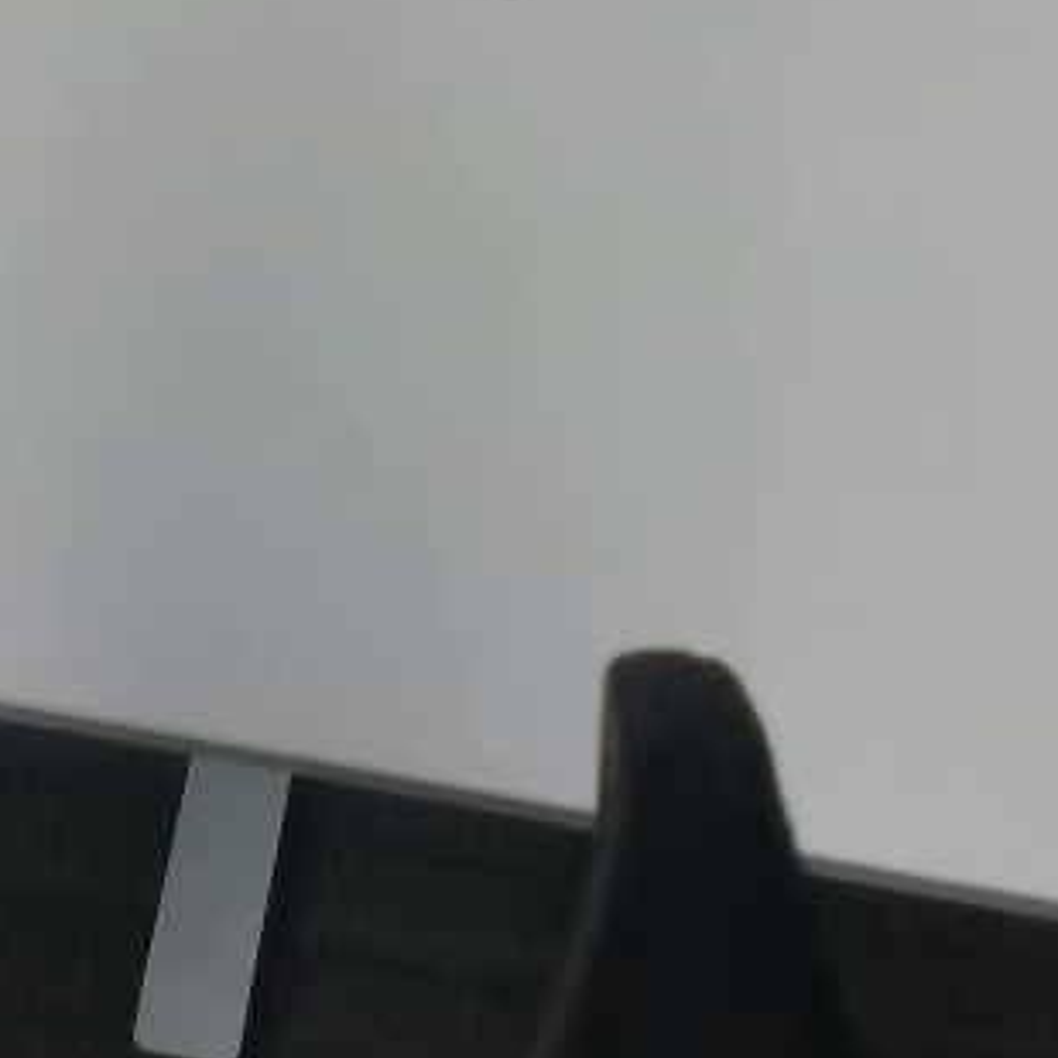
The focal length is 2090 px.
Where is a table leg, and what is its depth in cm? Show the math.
Pixel: (220, 898)
Opposite edges: (157, 900), (265, 921)
Size in pixels = sqrt((265 - 157)^2 + (921 - 900)^2) = 110 px
Physical size ≈ 7.2 cm
Depth = focal length * physical size / size in pixels = 2090 * 7.2 / 110 = 136.8 cm
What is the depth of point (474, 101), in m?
0.542
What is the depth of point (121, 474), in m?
0.502
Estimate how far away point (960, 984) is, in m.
1.332
